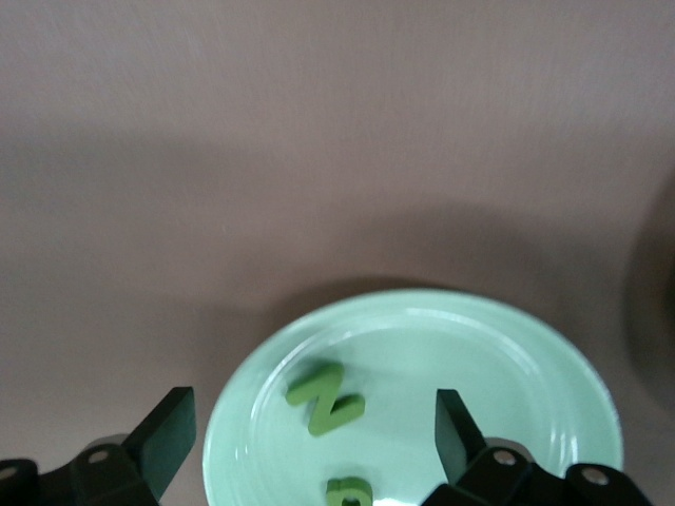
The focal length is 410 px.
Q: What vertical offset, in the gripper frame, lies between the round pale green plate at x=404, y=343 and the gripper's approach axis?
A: 17 millimeters up
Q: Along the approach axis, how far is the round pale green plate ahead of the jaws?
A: 37 millimeters
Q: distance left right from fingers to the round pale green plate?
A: 41 millimeters right
